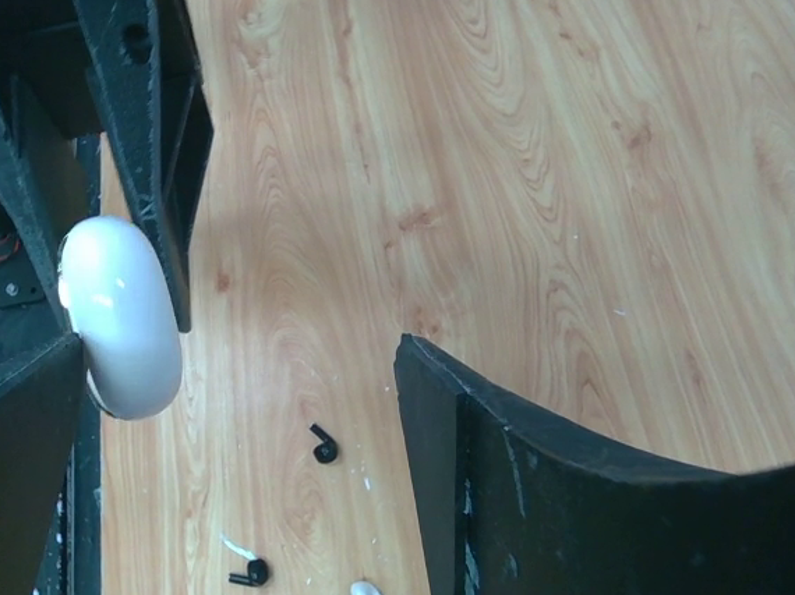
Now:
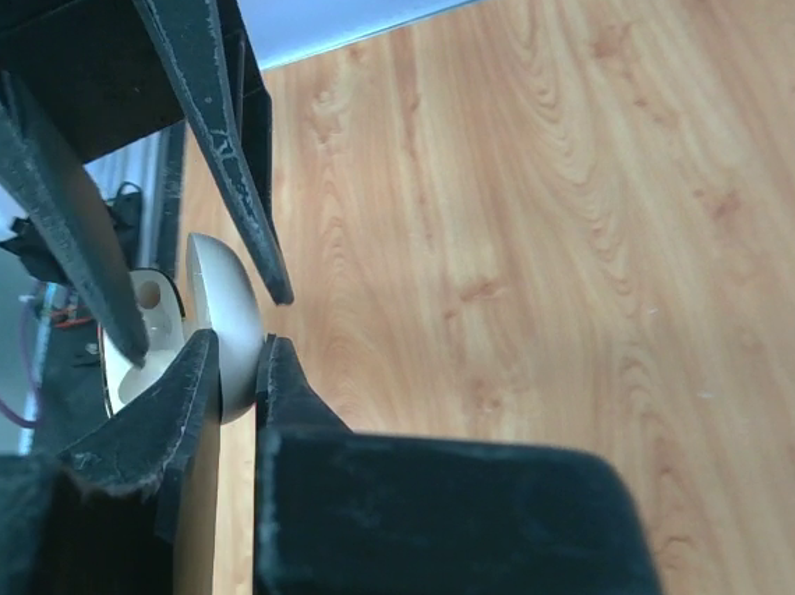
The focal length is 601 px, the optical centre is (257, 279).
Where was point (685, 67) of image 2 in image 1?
[605, 1]
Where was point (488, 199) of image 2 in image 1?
[423, 129]
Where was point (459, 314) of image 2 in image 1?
[398, 243]
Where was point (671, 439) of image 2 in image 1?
[592, 354]
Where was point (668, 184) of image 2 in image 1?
[590, 116]
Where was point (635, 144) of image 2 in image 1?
[560, 76]
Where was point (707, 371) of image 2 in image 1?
[623, 291]
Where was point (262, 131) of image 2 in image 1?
moved
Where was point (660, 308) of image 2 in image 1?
[582, 234]
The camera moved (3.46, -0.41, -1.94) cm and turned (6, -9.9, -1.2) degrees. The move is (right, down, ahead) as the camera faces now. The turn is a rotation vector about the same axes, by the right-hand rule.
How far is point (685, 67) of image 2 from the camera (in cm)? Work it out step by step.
Match in image 1: (605, 1)
Lens distortion: small
Without the rotation = (605, 1) rotated by (-6, 9.9, 1.2) degrees = (746, 54)
Disparity in x = 746 − 685 = 61 px
Pixels from centre = 746 − 257 = 489 px
Depth = (focal length × move right − pixels from centre × move ahead) / disparity = (601 × 3.46 − 489 × (-1.94)) / 61 = (2079.46 − (-948.66)) / 61 = 3028.12 / 61 = 49.6 cm
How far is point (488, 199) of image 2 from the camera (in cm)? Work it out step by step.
Match in image 1: (423, 129)
Lens distortion: small
Without the rotation = (423, 129) rotated by (-6, 9.9, 1.2) degrees = (539, 192)
Disparity in x = 539 − 488 = 51 px
Pixels from centre = 539 − 257 = 282 px
Depth = (focal length × move right − pixels from centre × move ahead) / disparity = (601 × 3.46 − 282 × (-1.94)) / 51 = (2079.46 − (-547.08)) / 51 = 2626.54 / 51 = 51.5 cm
